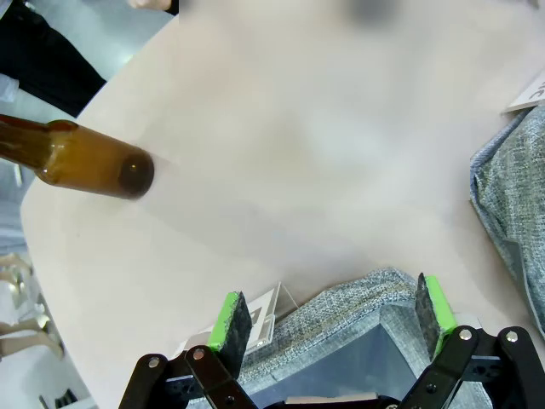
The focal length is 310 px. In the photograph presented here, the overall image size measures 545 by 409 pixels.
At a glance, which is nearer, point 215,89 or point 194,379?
point 194,379

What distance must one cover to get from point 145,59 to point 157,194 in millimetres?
169

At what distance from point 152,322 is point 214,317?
7.3cm

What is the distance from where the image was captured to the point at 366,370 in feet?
0.713

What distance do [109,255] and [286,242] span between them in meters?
0.198

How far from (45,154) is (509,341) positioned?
0.284 meters

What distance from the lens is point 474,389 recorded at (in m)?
0.166

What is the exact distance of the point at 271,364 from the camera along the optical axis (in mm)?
195

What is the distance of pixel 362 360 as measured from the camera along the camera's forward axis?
8.62 inches

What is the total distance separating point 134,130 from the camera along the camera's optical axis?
30.7 cm

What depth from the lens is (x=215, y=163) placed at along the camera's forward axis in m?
0.275

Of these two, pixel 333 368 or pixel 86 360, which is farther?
pixel 86 360

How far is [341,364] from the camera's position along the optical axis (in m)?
0.223

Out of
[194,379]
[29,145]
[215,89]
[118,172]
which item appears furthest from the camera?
[215,89]

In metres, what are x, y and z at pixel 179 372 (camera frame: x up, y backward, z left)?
(-0.054, -0.089, 0.031)

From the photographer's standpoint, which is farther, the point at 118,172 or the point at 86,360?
the point at 86,360

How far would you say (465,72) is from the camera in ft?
0.715

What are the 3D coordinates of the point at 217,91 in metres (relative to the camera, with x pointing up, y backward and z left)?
(0.114, -0.281, 0.054)

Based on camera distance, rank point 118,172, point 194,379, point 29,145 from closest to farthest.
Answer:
point 194,379, point 29,145, point 118,172

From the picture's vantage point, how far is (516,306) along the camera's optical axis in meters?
0.190

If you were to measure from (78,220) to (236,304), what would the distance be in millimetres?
296

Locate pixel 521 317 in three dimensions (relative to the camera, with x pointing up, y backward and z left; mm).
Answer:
(-91, -187, -209)
